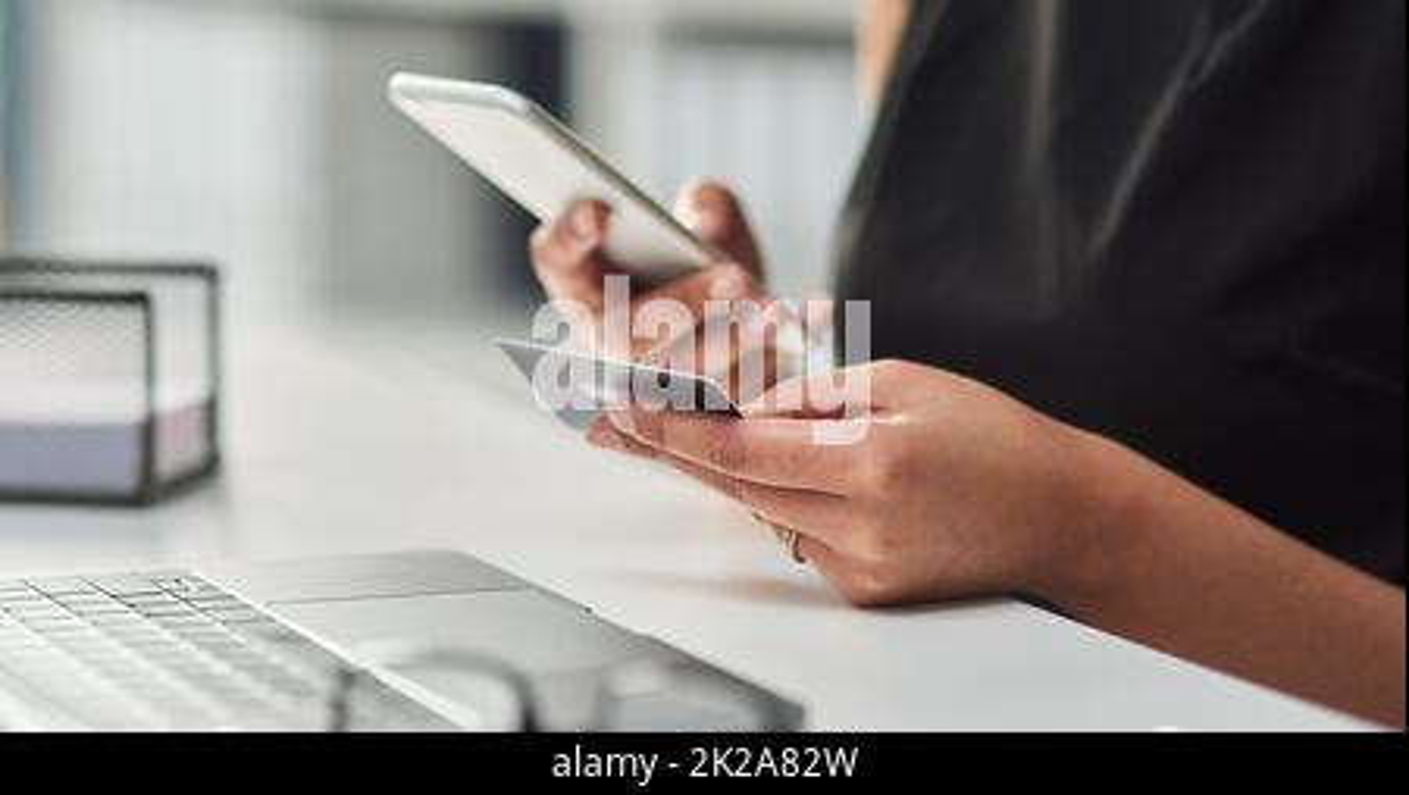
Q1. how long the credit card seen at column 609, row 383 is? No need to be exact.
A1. 8 centimetres.

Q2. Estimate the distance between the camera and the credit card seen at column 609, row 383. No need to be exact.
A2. 103 centimetres.

